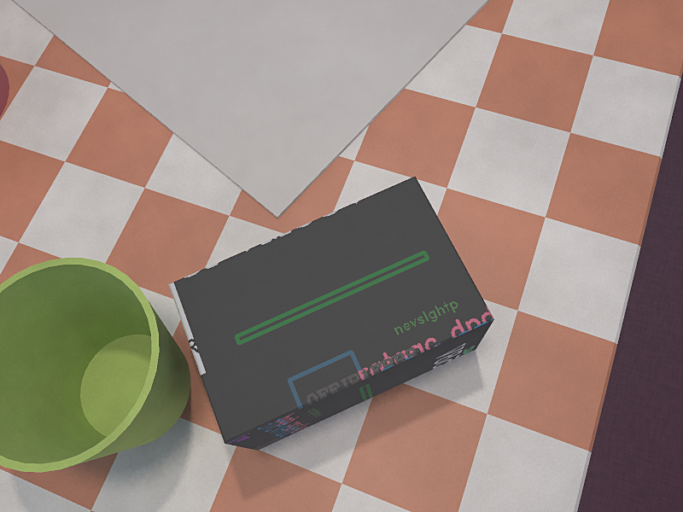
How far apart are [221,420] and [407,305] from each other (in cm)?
8.8

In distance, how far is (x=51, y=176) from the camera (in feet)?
1.194

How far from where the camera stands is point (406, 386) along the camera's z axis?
1.001 ft

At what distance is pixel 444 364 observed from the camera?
307mm

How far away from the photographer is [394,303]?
10.02 inches

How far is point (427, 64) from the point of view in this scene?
368mm

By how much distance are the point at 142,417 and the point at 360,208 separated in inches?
4.91

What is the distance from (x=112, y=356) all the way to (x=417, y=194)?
7.03 inches

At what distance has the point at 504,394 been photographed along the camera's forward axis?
0.983 ft

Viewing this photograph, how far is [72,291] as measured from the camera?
0.275m

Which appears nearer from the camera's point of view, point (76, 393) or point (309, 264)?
point (309, 264)

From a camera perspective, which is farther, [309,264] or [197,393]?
[197,393]

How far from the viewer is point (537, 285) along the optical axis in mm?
317

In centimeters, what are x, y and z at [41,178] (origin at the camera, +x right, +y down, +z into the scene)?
(-17.8, -4.6, 36.4)

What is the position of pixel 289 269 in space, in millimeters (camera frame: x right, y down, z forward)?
(-22, 6, 264)

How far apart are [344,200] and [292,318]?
106 mm

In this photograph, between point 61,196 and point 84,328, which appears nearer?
point 84,328
